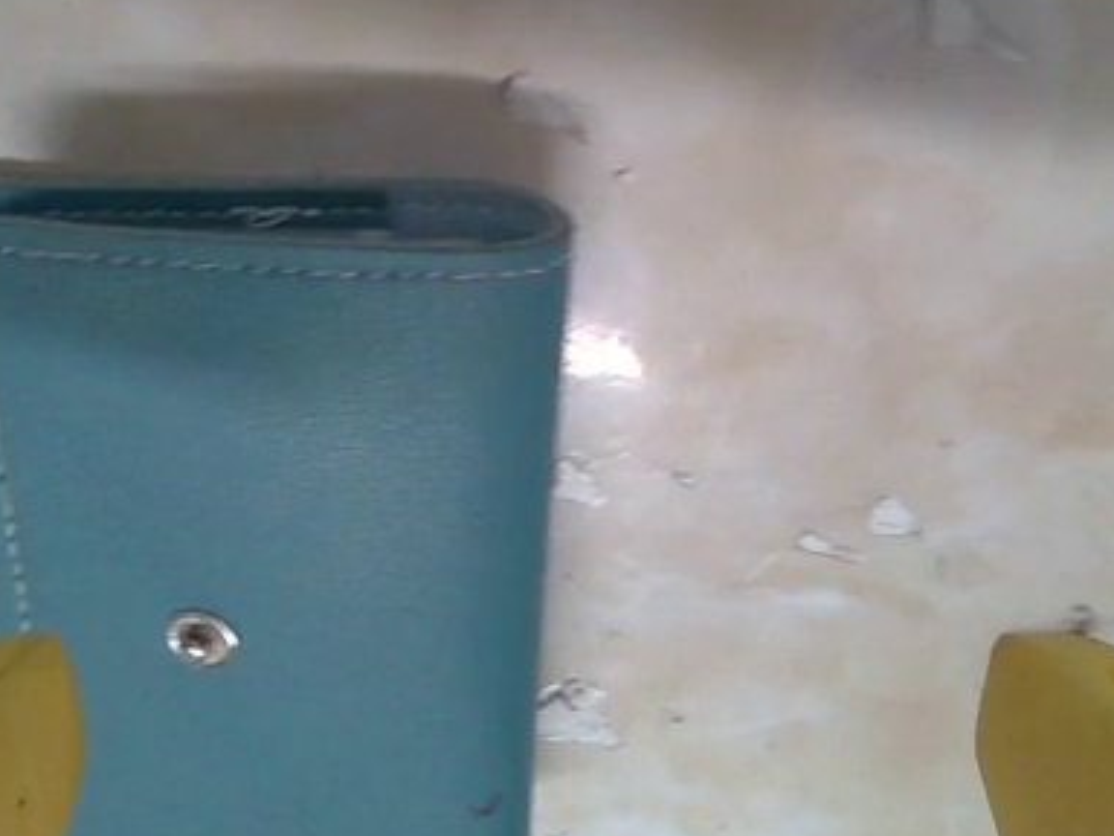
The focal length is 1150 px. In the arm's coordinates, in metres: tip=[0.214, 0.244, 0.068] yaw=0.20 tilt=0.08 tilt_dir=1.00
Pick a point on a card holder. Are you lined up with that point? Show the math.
Card holder: pixel (245, 419)
Spot straight below the gripper: (510, 450)
Error right in the image ≈ -0.029 m
Error up in the image ≈ 0.005 m
Image right, in the arm's axes = (cos(yaw), sin(yaw)) = (cos(0.20), sin(0.20)) = (0.980, 0.199)
Image up, in the arm's axes = (-sin(yaw), cos(yaw)) = (-0.199, 0.980)
Move = error right × image right + error up × image up = -0.029 × (0.980, 0.199) + 0.005 × (-0.199, 0.980) = (-0.029, -0.001) m
Goal = tip + move = (0.214, 0.244) + (-0.029, -0.001) = (0.185, 0.243) m
Distance to move = √((-0.029)² + (-0.001)²) = 0.029 m
Lined up (within 0.02 m)? 0.029 ≥ 0.02, so no
